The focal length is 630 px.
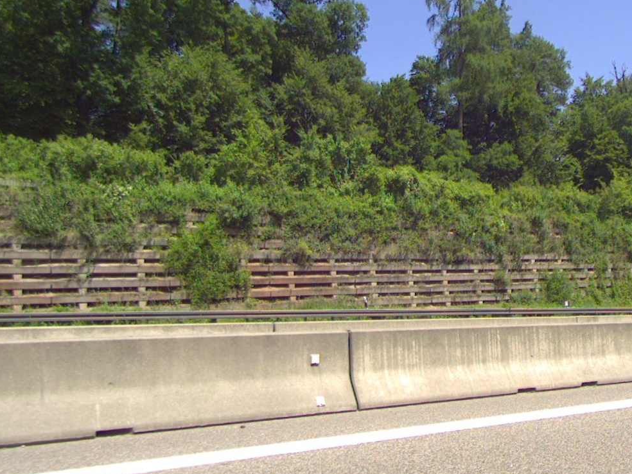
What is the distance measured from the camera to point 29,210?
26799mm

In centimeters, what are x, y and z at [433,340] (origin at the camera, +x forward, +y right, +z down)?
(738, 140, 119)

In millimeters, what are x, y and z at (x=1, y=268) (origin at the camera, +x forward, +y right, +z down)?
(26288, -12515, 1255)

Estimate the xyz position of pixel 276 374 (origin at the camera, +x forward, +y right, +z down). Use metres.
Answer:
(6.41, -0.40, 1.35)

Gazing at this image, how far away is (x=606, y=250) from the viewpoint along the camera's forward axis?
42.9 meters

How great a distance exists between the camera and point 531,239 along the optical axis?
130 ft

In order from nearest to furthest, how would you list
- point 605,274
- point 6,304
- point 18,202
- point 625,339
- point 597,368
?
point 597,368 → point 625,339 → point 6,304 → point 18,202 → point 605,274

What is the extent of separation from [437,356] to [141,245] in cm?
2324

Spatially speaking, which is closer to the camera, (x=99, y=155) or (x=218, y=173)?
(x=99, y=155)

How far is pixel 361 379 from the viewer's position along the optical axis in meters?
6.72

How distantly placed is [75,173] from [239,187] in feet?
24.2

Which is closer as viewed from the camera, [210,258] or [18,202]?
[18,202]

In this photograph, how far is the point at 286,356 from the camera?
648 cm

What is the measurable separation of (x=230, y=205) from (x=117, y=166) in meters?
5.31

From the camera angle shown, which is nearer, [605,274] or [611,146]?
[605,274]

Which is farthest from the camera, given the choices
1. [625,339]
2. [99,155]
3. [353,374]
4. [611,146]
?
[611,146]

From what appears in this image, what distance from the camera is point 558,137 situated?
76.6m

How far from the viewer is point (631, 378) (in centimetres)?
826

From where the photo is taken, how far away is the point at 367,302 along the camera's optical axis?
29587 mm

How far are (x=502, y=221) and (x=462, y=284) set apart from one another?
5.19 meters

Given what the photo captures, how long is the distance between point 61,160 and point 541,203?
95.6 ft

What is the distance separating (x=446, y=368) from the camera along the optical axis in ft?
24.1

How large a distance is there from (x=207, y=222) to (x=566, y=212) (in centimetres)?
2486
